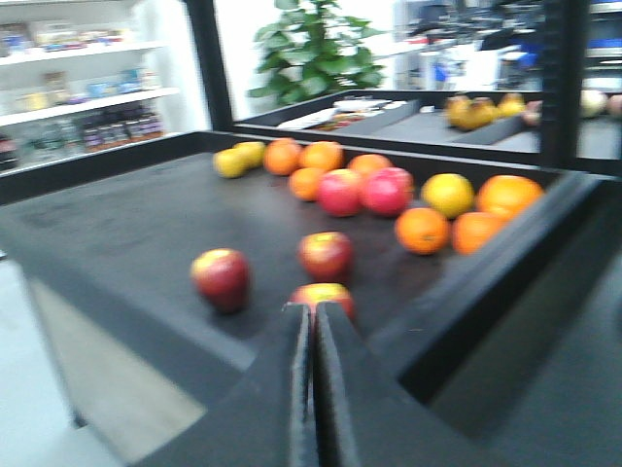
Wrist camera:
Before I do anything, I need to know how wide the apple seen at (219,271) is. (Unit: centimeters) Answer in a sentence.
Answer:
A gripper closing on the apple seen at (219,271) needs an opening of about 7.4 cm.
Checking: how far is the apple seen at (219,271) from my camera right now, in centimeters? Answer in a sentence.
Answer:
From where the picture was taken, the apple seen at (219,271) is about 62.8 cm away.
